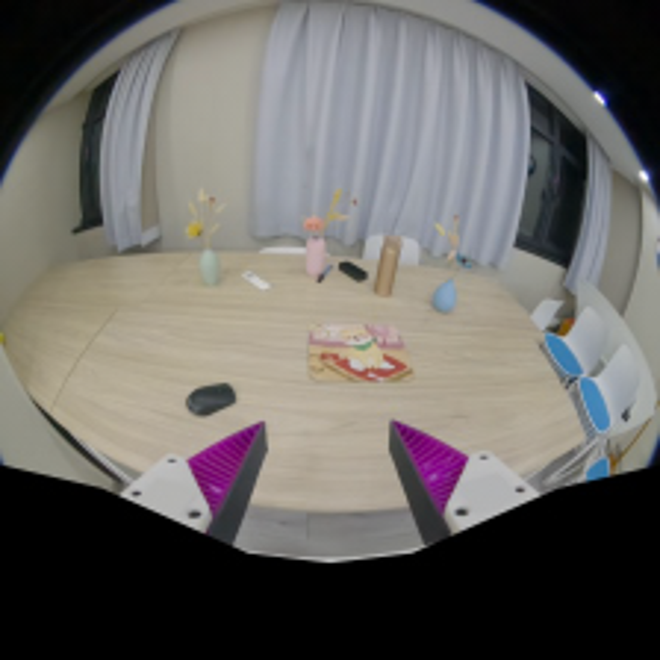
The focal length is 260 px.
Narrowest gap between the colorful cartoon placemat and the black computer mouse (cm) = 18.0 centimeters
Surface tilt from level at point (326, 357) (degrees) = 0°
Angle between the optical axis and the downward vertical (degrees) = 51°
